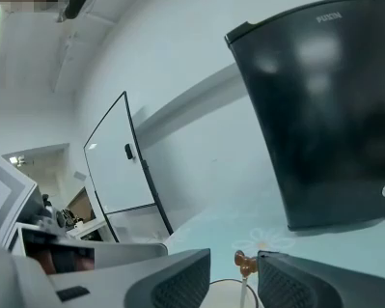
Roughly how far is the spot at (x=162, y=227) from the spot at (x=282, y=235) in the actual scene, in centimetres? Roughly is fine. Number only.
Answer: 153
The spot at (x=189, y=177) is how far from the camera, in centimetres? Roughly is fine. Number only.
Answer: 122
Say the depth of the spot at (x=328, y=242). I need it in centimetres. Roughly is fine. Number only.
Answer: 16
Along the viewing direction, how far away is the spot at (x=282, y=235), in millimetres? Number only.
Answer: 262
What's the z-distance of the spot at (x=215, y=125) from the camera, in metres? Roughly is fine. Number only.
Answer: 1.03
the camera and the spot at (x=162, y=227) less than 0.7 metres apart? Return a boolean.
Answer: false
